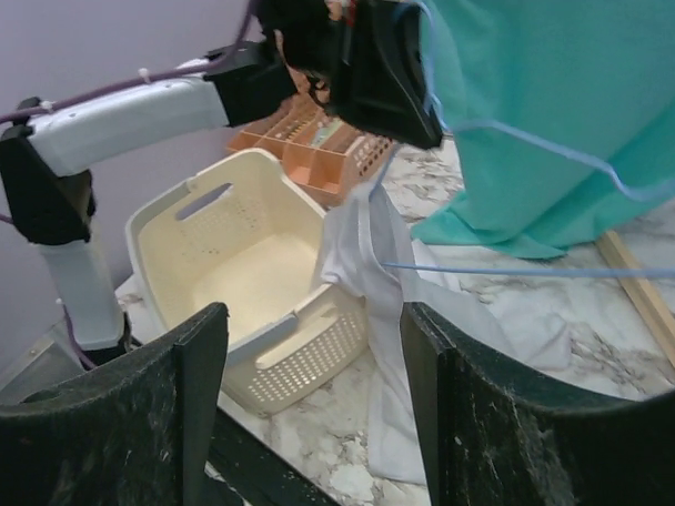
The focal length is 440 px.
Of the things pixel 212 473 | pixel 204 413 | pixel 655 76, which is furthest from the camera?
pixel 212 473

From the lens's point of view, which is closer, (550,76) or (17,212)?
(17,212)

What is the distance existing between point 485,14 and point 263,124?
0.690 meters

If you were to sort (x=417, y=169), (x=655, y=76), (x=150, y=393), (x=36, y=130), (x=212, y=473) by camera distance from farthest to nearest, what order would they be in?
(x=417, y=169), (x=212, y=473), (x=655, y=76), (x=36, y=130), (x=150, y=393)

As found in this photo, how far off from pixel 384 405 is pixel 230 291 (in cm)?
36.0

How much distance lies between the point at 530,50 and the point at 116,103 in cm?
44.0

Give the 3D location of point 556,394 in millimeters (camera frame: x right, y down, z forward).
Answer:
(35, 22, 69)

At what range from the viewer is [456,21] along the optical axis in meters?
0.471

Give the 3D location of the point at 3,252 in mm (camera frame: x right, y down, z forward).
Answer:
(-586, -1, 755)

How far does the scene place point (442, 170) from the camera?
35.03 inches

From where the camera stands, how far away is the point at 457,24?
0.473 m

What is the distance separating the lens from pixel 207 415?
0.392 ft

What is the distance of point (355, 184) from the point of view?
35.35 inches

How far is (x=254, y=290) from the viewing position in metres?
0.787

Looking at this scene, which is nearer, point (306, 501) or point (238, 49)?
point (238, 49)

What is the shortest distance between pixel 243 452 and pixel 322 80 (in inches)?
19.26

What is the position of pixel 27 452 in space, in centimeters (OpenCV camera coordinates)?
(-3.6, 2.3, 5.0)

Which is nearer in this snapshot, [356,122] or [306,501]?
[356,122]

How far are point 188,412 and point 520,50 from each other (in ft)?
1.723

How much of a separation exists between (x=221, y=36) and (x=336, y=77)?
70.8 centimetres

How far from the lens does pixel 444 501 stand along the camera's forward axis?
0.320 ft

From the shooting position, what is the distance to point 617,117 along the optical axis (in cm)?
52.0

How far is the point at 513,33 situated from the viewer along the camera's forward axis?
0.474m
